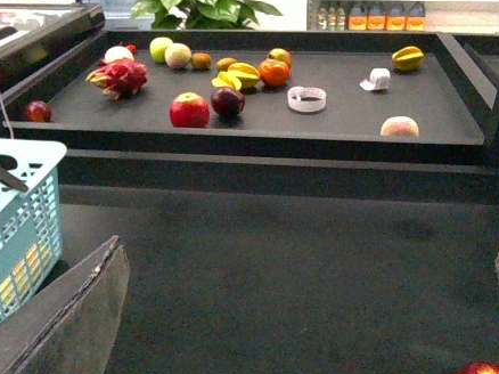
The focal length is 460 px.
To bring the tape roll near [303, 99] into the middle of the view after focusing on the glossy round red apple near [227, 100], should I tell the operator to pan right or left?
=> right
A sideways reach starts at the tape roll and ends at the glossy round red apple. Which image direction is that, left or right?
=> left
